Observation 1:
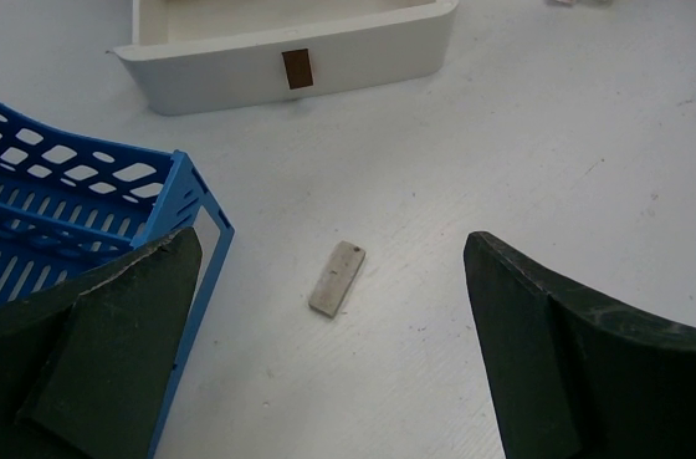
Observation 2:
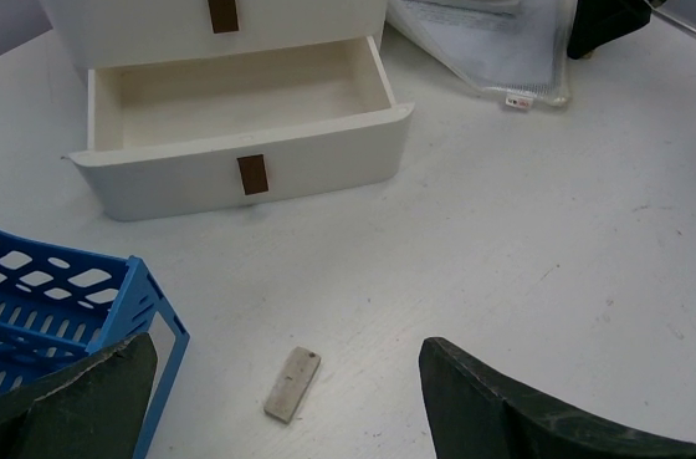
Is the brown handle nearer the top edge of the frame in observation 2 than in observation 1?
No
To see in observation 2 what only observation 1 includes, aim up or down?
Down
